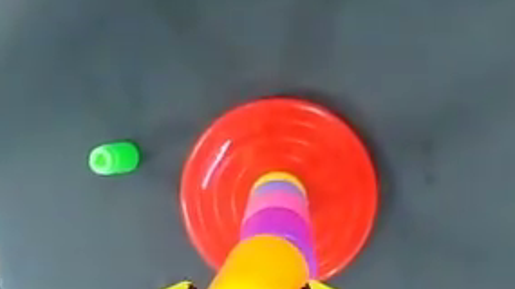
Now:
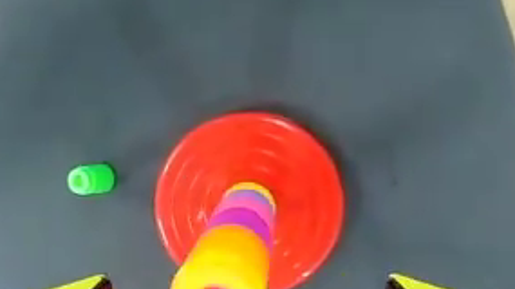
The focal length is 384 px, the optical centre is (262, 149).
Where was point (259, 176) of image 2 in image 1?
[291, 165]
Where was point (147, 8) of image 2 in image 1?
out of view
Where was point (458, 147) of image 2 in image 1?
[496, 149]
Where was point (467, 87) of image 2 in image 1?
[510, 88]
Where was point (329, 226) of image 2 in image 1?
[360, 223]
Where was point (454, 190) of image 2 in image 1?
[489, 194]
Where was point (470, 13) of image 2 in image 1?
out of view
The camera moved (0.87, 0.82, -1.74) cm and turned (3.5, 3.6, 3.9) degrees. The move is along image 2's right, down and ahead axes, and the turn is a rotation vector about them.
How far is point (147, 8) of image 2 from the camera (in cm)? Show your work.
Match in image 1: out of view, so can't triangulate
Estimated depth: about 35.9 cm
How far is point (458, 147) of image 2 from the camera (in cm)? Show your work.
Match in image 1: (496, 149)
Lens distortion: too large to triangulate
Estimated depth: about 34.8 cm
